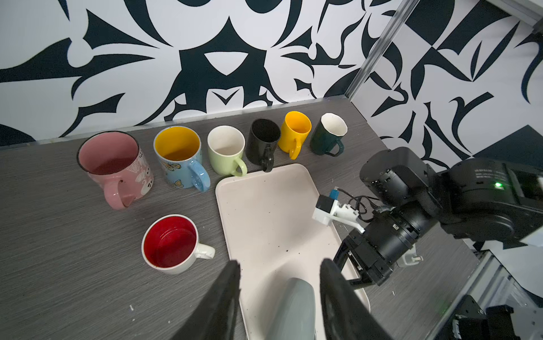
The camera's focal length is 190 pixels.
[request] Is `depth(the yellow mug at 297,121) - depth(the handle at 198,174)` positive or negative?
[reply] Positive.
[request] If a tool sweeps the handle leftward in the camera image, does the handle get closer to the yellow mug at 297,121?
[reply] No.
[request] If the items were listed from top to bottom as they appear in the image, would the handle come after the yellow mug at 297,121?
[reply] Yes.
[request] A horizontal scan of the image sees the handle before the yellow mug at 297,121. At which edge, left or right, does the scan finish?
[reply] Right.
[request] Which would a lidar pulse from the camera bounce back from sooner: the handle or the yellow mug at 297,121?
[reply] The handle.
